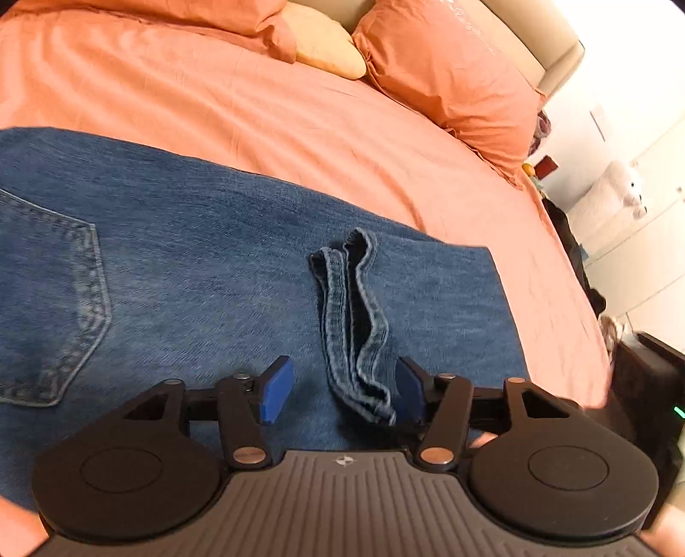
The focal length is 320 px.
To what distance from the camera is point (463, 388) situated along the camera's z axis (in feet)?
0.30

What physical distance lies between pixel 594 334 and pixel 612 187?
3.219 feet

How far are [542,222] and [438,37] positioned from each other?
68.4 cm

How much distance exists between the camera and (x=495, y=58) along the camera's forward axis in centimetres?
70.3

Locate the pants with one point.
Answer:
(192,266)

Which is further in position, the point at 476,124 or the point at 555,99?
the point at 555,99

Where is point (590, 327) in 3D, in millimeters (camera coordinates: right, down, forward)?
(748, 116, 767)

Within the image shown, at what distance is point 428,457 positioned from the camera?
6.1 cm

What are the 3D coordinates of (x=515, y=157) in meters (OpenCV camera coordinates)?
(0.572, -0.445, 0.907)

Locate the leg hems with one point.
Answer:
(352, 317)

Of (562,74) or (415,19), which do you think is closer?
(415,19)

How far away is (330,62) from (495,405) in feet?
2.34

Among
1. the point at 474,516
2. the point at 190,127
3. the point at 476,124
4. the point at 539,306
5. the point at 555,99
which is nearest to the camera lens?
the point at 474,516

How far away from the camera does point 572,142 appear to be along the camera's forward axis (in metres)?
1.34

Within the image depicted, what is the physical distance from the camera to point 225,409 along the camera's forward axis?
7.9 centimetres

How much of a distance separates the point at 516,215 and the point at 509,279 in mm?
325

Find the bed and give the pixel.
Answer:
(299, 128)

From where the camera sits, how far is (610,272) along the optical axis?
1.54 metres

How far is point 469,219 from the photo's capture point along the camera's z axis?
0.57 m

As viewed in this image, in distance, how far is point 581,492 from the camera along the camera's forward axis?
0.131 ft
